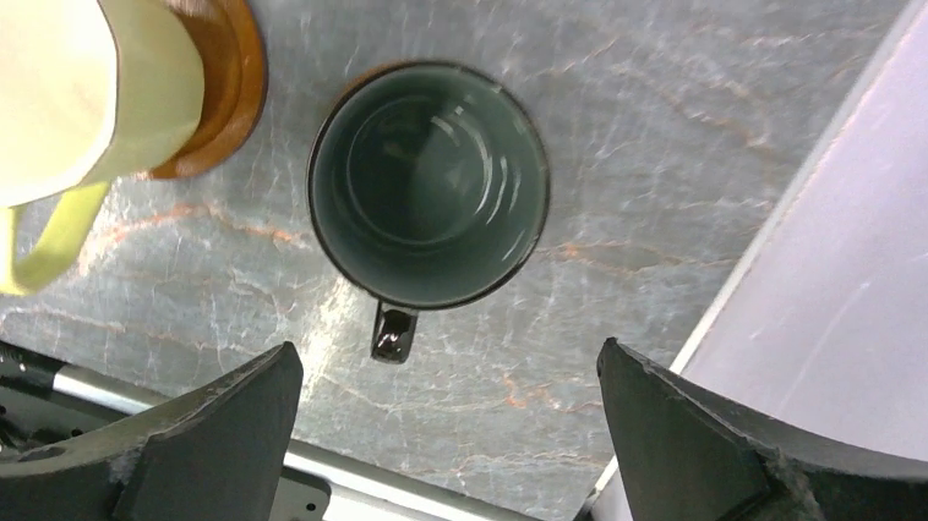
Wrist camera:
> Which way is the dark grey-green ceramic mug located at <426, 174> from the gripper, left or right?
left
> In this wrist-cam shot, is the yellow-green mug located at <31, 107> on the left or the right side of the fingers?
left
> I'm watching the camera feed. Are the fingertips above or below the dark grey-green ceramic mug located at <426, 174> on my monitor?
below
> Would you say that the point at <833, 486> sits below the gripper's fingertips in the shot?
yes
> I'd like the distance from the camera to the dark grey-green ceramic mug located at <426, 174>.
276 millimetres
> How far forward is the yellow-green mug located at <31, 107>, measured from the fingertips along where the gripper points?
77 millimetres
